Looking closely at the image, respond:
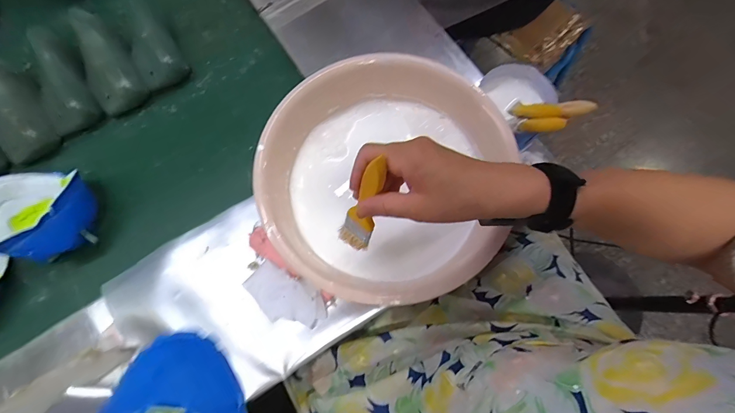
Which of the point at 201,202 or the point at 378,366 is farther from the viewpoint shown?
the point at 201,202

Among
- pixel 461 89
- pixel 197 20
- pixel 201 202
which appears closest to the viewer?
pixel 461 89

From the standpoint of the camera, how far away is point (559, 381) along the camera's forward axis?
0.259m

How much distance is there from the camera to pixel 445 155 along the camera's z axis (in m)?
0.304

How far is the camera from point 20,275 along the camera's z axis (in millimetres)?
556

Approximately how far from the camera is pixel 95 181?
1.946ft

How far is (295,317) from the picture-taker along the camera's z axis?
0.496 metres

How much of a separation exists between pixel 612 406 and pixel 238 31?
29.95 inches

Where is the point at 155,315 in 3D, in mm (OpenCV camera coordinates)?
(-303, 157, 512)

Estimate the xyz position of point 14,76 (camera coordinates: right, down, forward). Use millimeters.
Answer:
(-618, -228, 634)

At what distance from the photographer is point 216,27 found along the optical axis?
2.258 ft

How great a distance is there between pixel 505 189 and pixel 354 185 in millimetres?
133

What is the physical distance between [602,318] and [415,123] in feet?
1.210

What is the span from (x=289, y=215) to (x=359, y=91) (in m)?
0.199

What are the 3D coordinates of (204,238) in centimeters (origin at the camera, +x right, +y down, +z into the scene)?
(-24.4, 4.8, 53.4)

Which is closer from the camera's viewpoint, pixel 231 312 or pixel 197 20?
pixel 231 312

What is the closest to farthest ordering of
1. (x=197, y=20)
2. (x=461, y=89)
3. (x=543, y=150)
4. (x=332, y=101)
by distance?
(x=461, y=89)
(x=332, y=101)
(x=543, y=150)
(x=197, y=20)

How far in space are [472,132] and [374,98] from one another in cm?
14.5

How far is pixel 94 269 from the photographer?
0.559 metres

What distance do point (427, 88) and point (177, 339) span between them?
46.1 cm

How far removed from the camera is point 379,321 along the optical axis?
0.578 metres

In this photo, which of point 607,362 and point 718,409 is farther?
point 607,362

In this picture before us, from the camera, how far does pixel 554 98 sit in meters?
0.480
